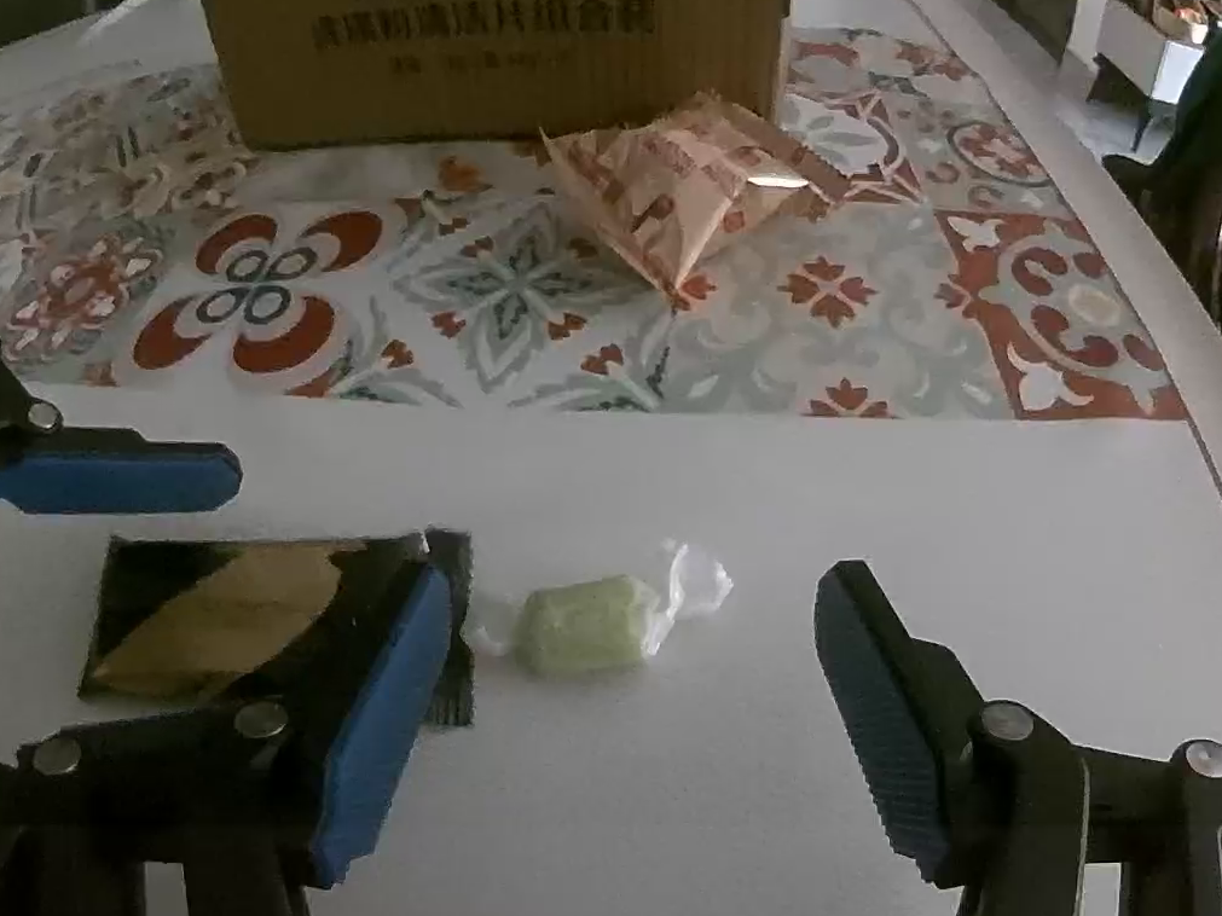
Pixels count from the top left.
Question: Give me a length estimate for the small pale green snack seen at (584, 627).
Answer: The estimate for the length of the small pale green snack seen at (584, 627) is 2.5 cm.

Question: Can you tell me which is farther away, the orange snack wrapper seen at (671, 191) or the small pale green snack seen at (584, 627)?
Answer: Of the orange snack wrapper seen at (671, 191) and the small pale green snack seen at (584, 627), the more remote from the camera is the orange snack wrapper.

